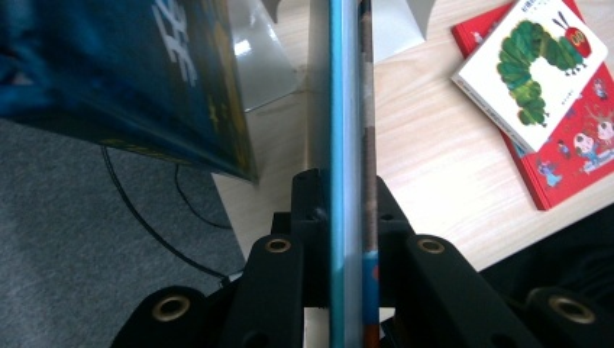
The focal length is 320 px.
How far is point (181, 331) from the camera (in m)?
0.05
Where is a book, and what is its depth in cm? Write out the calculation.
Pixel: (523, 76)
Edge pixels: (491, 32), (572, 101)
Span in pixels = sqrt((572 - 491)^2 + (101 - 32)^2) = 106 px
Actual span ≈ 12.9 cm
Distance from the camera = focal length * actual span / span in pixels = 320 * 12.9 / 106 = 38.9 cm
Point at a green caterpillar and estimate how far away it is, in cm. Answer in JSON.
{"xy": [529, 44], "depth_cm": 37.1}
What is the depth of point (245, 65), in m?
0.34
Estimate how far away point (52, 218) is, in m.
0.87
